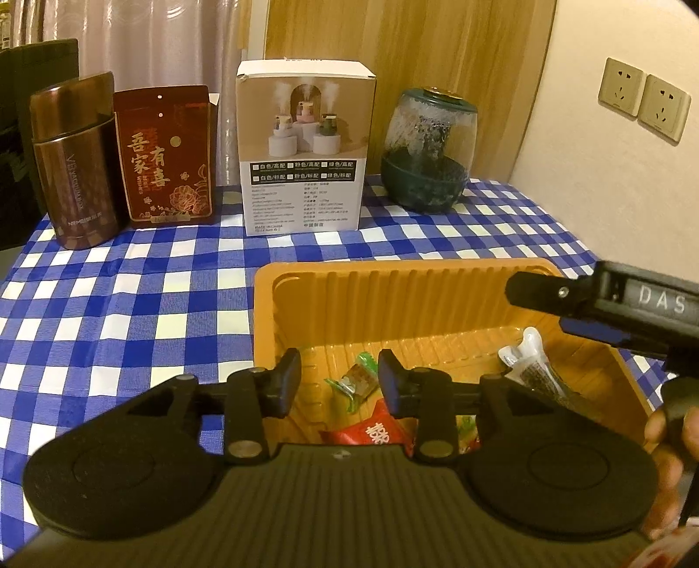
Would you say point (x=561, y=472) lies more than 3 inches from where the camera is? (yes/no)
no
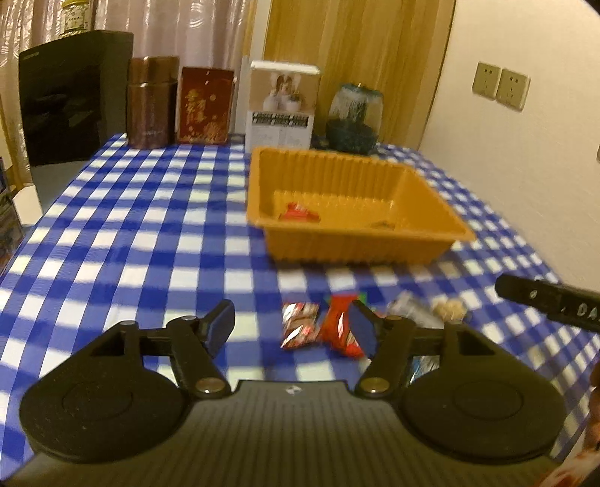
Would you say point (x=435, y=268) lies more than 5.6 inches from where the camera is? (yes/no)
yes
